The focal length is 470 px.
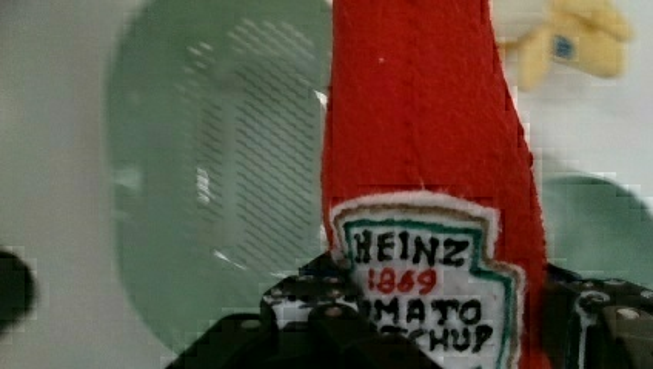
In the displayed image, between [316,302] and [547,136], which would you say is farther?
[547,136]

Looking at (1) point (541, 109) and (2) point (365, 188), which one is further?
(1) point (541, 109)

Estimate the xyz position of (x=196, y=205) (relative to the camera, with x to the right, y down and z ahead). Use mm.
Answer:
(-99, 19, 341)

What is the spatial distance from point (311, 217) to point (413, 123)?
21.3 cm

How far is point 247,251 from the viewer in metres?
0.342

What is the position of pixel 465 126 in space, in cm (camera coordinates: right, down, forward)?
(3.9, -1.6, 14.1)

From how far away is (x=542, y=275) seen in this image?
13.5cm

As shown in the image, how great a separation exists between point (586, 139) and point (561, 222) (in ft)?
0.228

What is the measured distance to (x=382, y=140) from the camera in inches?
5.56

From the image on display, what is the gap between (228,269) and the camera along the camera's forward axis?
33.9cm

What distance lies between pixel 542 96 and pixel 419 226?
0.284 meters

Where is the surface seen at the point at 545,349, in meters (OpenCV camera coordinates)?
(0.060, 0.049, 0.136)

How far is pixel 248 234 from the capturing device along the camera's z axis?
0.343 meters

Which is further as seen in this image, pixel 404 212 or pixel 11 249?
pixel 11 249

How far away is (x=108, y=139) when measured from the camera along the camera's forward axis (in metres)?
0.339

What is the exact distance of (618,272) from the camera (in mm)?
356

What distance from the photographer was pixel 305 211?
1.134 feet

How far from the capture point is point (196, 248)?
0.338 meters

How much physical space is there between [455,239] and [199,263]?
241 millimetres

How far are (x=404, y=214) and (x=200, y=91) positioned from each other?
0.250 metres

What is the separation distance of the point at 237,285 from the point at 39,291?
13.4cm
